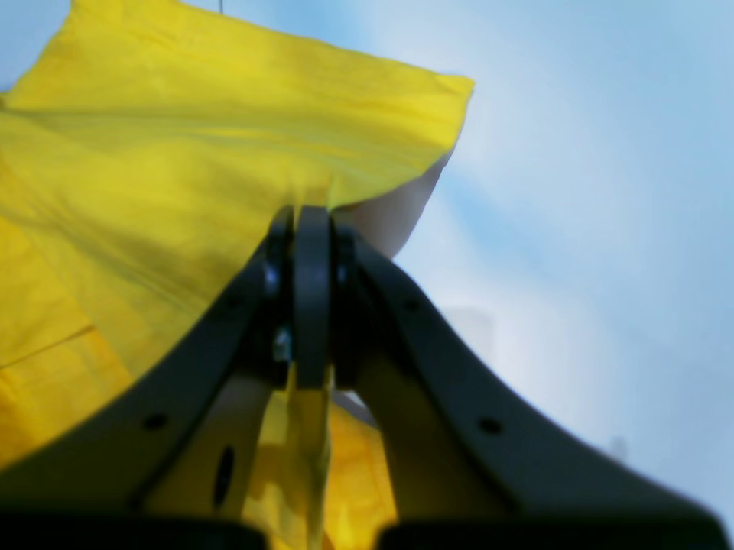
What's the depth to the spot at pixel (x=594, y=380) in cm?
18.7 centimetres

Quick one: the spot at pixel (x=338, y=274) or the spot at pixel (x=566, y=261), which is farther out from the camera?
the spot at pixel (x=566, y=261)

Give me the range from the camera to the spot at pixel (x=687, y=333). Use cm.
18.4 centimetres

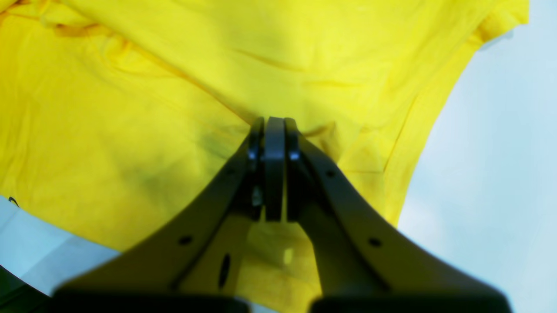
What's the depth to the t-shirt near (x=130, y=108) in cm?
14.5 centimetres

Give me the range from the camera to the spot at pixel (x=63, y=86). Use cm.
14.8 centimetres

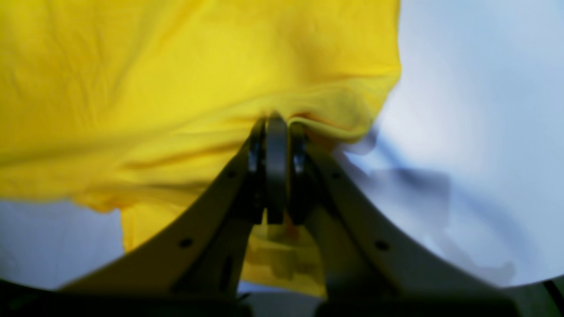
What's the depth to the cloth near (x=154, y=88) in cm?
16.0 centimetres

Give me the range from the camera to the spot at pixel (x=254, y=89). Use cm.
14.6 centimetres

